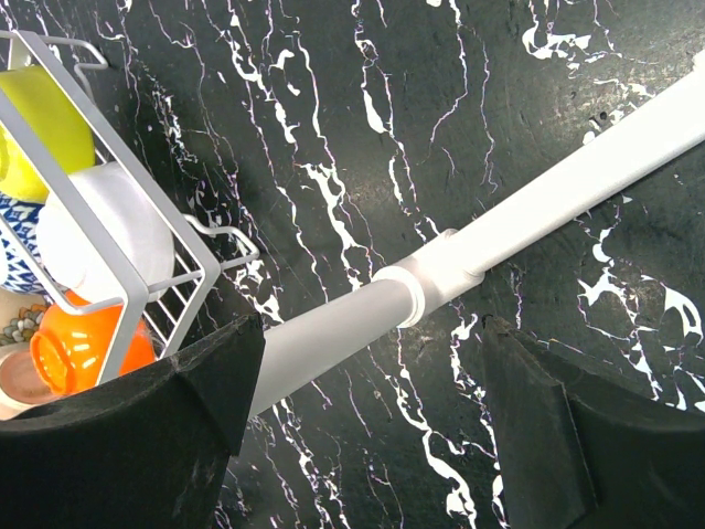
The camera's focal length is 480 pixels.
Is the rack at <27, 41> beyond where the jaws end up after a 0.5 m advance along their pointing direction? No
Is the orange bowl at <70, 342> beyond where the jaws end up after a 0.067 m advance along their pointing direction? Yes
L/R offset to the orange bowl at <70, 342> from the tips? 0.246 m left
